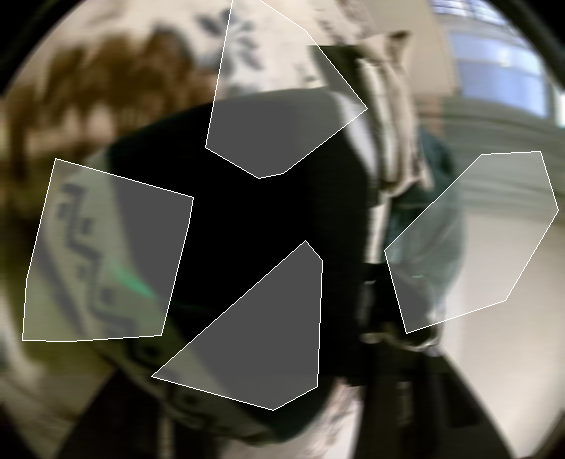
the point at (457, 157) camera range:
41.0 inches
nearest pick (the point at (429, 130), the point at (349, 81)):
the point at (349, 81)
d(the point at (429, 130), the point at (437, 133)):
2.3 inches
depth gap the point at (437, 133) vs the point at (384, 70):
33.0 inches
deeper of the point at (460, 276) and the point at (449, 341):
the point at (460, 276)
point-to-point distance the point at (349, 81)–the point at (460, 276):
54.5 inches
